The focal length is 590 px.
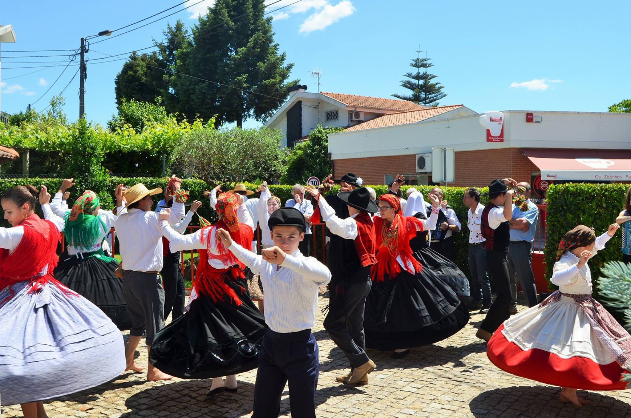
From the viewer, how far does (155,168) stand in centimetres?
2271

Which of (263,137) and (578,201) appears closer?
(578,201)

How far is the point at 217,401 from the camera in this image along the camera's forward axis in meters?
5.43

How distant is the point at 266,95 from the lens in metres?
47.6

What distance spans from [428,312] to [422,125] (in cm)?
1974

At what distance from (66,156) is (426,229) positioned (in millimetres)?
15758

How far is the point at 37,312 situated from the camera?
14.6 feet

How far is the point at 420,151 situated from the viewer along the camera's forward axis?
25520 mm

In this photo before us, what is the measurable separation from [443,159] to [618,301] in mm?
14804

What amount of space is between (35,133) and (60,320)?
18640 mm

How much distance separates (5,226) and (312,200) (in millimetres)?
10103

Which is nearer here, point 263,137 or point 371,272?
point 371,272

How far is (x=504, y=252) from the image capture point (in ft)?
23.5

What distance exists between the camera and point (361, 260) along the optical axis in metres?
5.65

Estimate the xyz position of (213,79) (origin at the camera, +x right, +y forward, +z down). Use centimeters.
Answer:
(-819, 4729, -1040)

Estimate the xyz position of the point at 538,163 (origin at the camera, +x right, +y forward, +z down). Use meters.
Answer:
(8.00, 21.20, -1.64)

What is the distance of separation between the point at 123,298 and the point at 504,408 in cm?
439

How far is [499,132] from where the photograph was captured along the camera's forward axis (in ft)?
71.5

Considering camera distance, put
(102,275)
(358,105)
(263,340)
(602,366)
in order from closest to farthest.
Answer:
(263,340) → (602,366) → (102,275) → (358,105)

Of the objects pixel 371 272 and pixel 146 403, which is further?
pixel 371 272

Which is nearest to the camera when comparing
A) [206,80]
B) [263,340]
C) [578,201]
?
[263,340]

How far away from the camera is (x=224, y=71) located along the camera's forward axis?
46.9 metres

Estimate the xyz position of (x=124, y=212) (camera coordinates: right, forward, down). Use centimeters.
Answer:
(-195, 607, 3)
